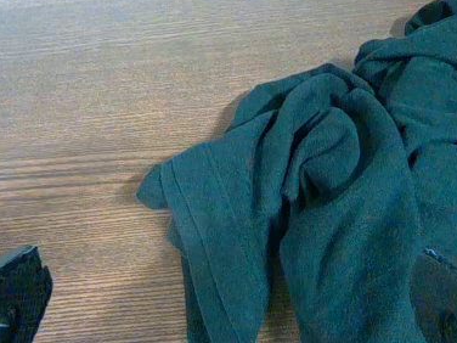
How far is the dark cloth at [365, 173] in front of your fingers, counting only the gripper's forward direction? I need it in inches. 3.3 in
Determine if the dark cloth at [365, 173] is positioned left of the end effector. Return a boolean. false
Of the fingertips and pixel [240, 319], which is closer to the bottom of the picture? pixel [240, 319]
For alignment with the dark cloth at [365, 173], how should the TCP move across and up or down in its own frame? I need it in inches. right 2.5 in and down 1.0 in
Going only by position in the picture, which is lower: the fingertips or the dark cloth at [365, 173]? the fingertips
